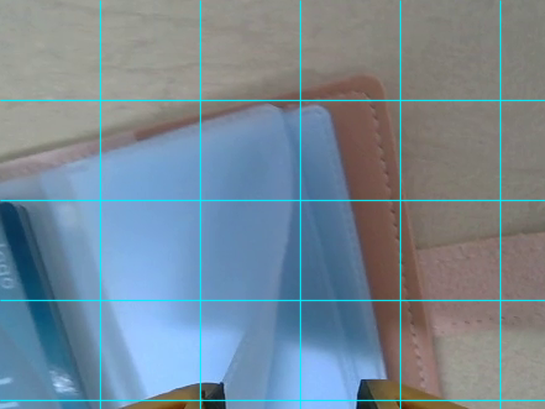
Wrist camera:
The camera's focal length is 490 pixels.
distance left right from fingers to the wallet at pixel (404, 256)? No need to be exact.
Right: 26mm

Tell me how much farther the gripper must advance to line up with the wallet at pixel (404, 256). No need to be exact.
31mm

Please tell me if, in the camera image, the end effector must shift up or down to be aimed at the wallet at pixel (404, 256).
Up

